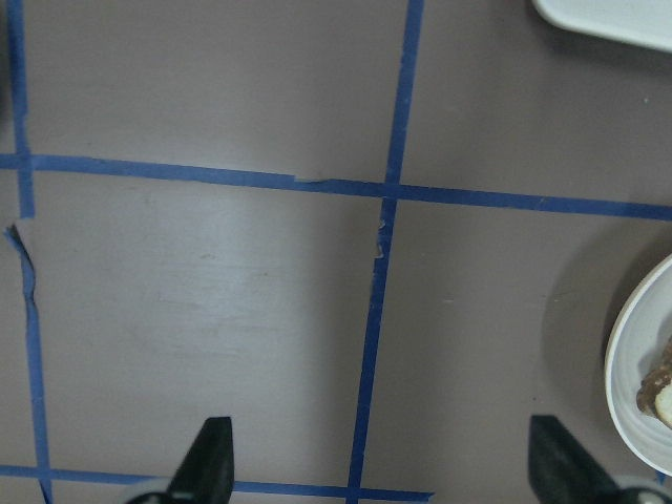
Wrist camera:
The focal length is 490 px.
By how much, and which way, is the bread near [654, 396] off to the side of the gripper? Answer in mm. Looks like 209 millimetres right.
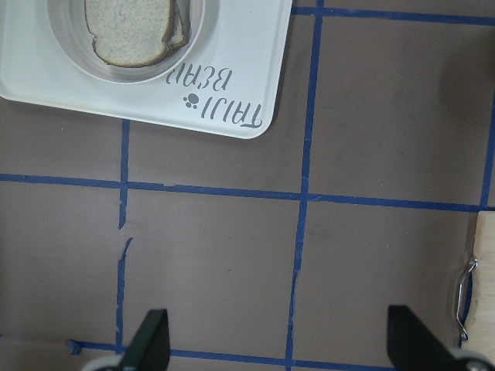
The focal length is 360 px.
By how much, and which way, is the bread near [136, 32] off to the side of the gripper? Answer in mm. Looks like 153 millimetres left.
